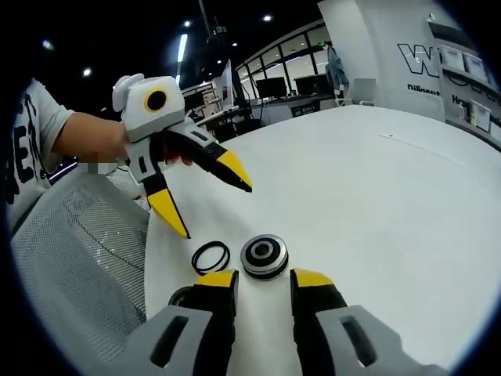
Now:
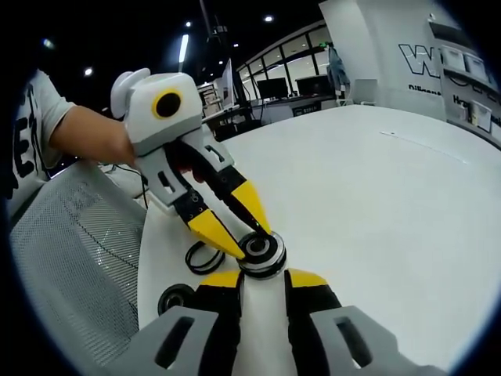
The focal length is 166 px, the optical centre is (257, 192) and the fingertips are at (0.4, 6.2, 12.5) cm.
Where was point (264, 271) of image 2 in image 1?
[268, 273]
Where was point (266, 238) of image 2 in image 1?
[270, 242]
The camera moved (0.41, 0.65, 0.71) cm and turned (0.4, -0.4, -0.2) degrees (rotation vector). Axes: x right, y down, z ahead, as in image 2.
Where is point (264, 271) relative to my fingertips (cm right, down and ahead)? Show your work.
In image 1: (268, 273)
Lens distortion: small
With the camera's turn undone = (268, 273) rotated by (-0.4, 0.4, 0.2) degrees = (269, 275)
Disparity in x = 269 - 264 = 5 px, too small to triangulate
Estimated depth ≈ 11.7 cm
Right of the camera ≈ 0.6 cm
Down from the camera ≈ 6.1 cm
From the fingertips = (right, down, depth) - fingertips = (0.6, 6.1, 11.7) - (0.4, 6.2, 12.5) = (0.2, -0.1, -0.8) cm
Between the fingers? yes
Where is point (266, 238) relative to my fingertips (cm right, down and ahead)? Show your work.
In image 1: (270, 242)
Lens distortion: small
With the camera's turn undone = (270, 242) rotated by (-0.4, 0.4, 0.2) degrees = (271, 243)
Disparity in x = 271 - 266 = 5 px, too small to triangulate
Estimated depth ≈ 13.3 cm
Right of the camera = (x - centre x) × depth / focal length = (266 - 257) × 13.3 / 166 = 0.7 cm
Down from the camera = (y - centre y) × depth / focal length = (238 - 192) × 13.3 / 166 = 3.7 cm
From the fingertips = (right, down, depth) - fingertips = (0.7, 3.7, 13.3) - (0.4, 6.2, 12.5) = (0.3, -2.5, 0.8) cm
Between the fingers? no
